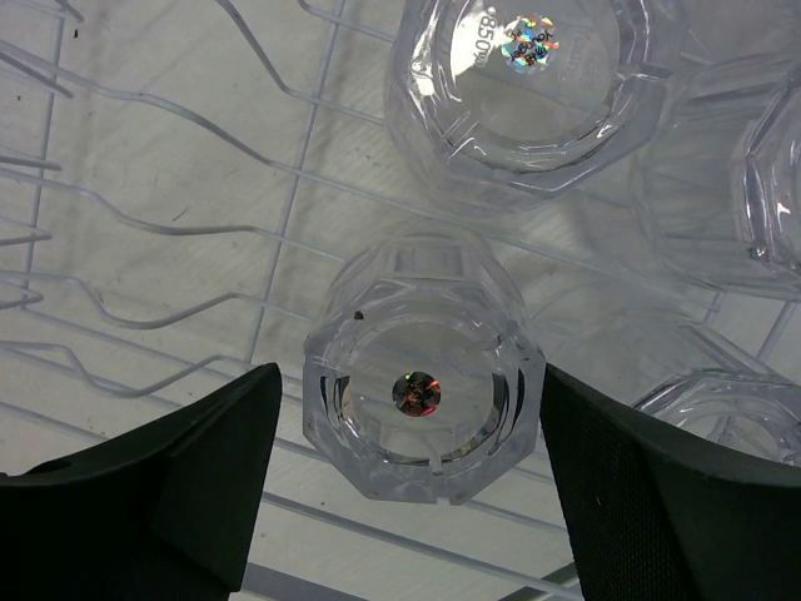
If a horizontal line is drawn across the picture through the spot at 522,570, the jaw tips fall above it.
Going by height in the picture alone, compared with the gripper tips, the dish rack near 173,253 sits higher.
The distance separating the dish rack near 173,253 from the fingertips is 0.15 m.
